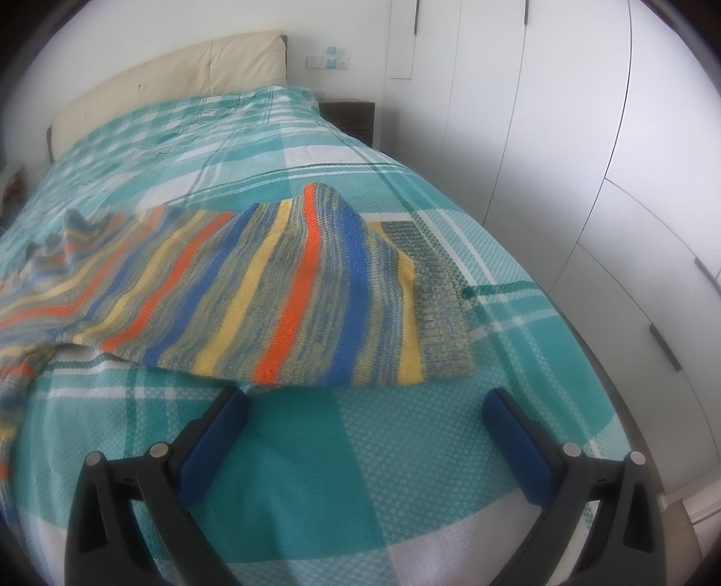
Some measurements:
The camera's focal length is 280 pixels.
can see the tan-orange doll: no
larger camera distance pixel (243,288) or the bed @ (361,473): pixel (243,288)
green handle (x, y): no green handle in view
